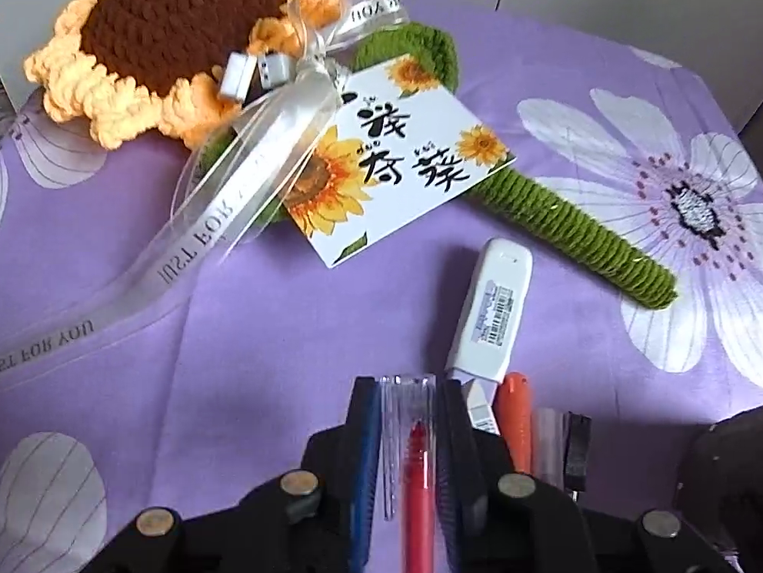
Q1. Which sideways nudge to the crochet sunflower at (181, 34) is the risky one with the card at (404, 165) nearby, right or left from the camera's view?
A1. right

Q2. If the crochet sunflower at (181, 34) and the white correction tape at (491, 311) exchange spots in this image, where does the white correction tape at (491, 311) sit relative to the crochet sunflower at (181, 34), left or right?
A2. left

Q3. Hooking the orange marker at (516, 423) and towing it leftward across the picture would take it which way, toward the centre or away from the centre?
A3. toward the centre

